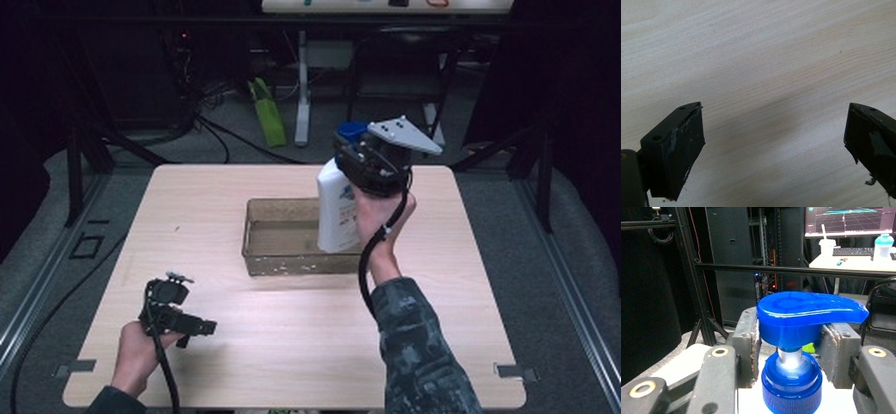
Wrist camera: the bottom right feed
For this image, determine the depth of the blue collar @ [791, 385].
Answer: around 0.088 metres
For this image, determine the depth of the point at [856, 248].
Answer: around 1.338 metres
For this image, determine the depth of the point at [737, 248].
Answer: around 1.519 metres
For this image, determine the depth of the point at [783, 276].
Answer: around 2.049 metres
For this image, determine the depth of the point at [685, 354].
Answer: around 0.650 metres
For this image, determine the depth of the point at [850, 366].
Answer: around 0.073 metres
